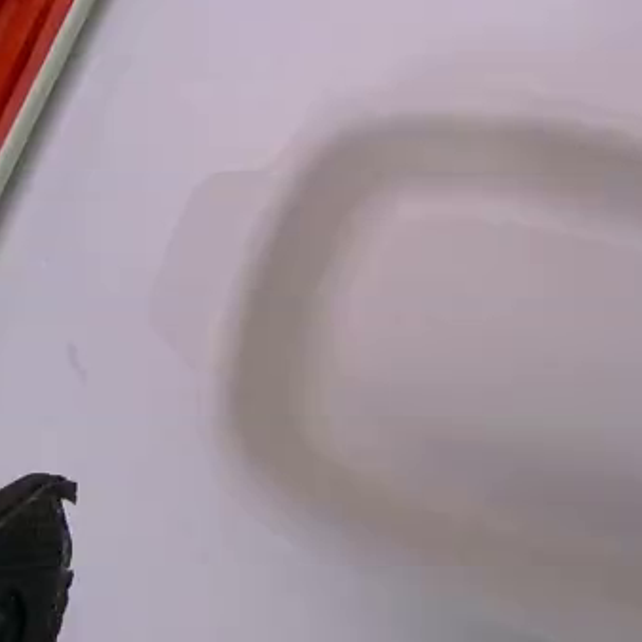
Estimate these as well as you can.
Sideways distance, fingertips to the white dish at [555, 346]? Give it in meters. Right: 0.042 m.
By how much should the gripper move forward to bring its tips level with the white dish at [555, 346]? Give it in meters. 0.137 m.
